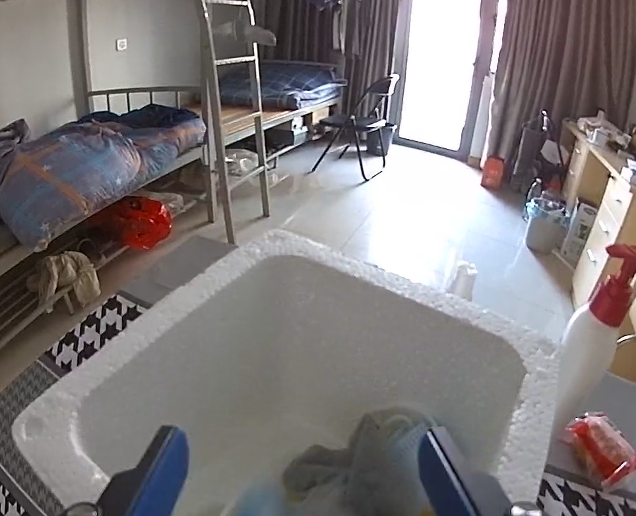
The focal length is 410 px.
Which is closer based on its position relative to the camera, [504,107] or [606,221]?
[606,221]

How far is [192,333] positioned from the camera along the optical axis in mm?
175

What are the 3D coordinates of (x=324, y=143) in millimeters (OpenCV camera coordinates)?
(58, -990, 3405)

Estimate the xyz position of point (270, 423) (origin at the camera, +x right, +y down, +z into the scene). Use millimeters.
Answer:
(-32, 111, 256)

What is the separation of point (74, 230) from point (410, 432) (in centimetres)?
184.6

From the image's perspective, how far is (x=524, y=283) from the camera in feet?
6.344

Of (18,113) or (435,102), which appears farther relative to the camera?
(435,102)

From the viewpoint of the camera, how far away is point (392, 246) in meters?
2.111

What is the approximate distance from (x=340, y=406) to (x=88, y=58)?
2635 mm

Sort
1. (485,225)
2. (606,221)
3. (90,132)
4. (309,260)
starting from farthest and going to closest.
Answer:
1. (485,225)
2. (606,221)
3. (90,132)
4. (309,260)

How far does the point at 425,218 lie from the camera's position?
2.430 metres

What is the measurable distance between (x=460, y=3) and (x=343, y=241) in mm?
2610

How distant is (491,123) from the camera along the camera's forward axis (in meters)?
3.132

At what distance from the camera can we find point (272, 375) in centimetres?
24.6

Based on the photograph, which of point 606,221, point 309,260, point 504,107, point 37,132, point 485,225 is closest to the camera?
point 309,260

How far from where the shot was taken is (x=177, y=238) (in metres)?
1.956

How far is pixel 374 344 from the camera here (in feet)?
0.690

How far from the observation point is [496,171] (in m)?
2.979

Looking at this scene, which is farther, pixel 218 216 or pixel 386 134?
pixel 386 134

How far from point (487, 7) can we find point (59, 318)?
3794 mm

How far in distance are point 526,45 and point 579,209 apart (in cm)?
164.9

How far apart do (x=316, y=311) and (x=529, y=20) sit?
3.619m

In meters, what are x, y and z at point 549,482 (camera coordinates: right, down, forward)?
(0.199, 0.177, 0.260)
